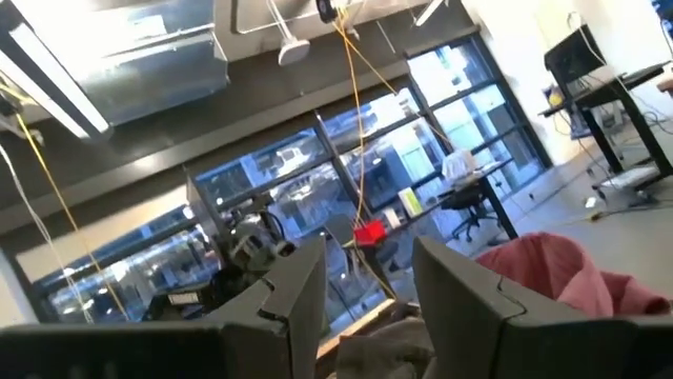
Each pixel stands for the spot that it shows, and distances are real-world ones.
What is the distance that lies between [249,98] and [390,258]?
7.399 ft

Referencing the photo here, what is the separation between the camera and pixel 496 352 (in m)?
0.061

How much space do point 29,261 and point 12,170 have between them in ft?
2.604

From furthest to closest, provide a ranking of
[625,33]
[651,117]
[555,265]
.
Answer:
[625,33] → [651,117] → [555,265]

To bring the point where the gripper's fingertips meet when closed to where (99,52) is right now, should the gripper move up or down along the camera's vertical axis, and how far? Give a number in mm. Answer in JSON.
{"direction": "up", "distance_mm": 979}

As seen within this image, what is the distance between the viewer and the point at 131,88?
2.765 metres

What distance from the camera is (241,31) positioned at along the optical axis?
3170 mm

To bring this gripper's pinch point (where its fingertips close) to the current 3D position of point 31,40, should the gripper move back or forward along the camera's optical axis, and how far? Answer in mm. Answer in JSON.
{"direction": "forward", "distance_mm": 1603}

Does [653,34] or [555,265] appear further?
[653,34]

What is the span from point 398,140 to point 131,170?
9.344 feet

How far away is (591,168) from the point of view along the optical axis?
3.867m

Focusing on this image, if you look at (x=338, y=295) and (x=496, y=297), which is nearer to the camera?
(x=496, y=297)

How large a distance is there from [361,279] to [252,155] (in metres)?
1.735

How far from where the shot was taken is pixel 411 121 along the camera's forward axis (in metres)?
4.260

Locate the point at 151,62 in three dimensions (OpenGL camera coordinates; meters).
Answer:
(-1.501, 0.998, -2.651)

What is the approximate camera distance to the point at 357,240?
103.76 inches

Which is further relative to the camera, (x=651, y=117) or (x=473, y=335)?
(x=651, y=117)

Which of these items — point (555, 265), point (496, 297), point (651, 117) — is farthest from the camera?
point (651, 117)

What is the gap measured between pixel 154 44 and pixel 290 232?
6.811 feet

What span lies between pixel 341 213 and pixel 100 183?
231.6cm

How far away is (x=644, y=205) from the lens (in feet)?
8.510

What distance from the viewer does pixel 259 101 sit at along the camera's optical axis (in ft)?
11.809

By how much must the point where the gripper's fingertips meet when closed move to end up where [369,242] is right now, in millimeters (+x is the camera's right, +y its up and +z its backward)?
(182, -365, -2381)

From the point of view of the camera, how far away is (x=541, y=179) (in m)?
4.512

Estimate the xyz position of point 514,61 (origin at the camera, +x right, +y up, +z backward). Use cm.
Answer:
(223.4, 167.1, -441.0)

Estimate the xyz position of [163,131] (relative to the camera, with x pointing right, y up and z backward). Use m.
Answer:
(-1.734, 0.568, -3.269)

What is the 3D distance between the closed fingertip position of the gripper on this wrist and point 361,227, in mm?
2473
